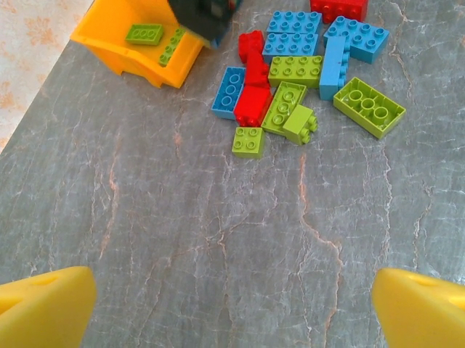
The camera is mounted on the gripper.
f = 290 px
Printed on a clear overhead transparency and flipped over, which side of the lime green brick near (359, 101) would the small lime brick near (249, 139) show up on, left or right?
right
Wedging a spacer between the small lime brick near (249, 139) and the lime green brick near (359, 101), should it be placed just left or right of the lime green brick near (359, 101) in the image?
left
